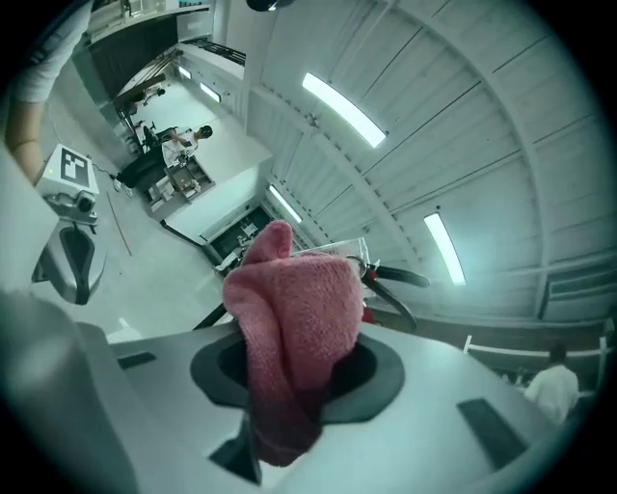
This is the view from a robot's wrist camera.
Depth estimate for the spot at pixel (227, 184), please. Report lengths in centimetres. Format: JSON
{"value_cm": 276.3}
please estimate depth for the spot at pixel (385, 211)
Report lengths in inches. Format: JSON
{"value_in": 84.7}
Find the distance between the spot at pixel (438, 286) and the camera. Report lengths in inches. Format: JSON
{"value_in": 83.6}
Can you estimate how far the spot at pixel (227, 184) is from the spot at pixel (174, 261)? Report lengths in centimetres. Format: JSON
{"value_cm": 184.6}
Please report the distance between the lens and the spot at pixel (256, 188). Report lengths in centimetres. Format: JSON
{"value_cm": 398.4}
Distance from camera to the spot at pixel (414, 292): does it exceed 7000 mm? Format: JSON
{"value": false}
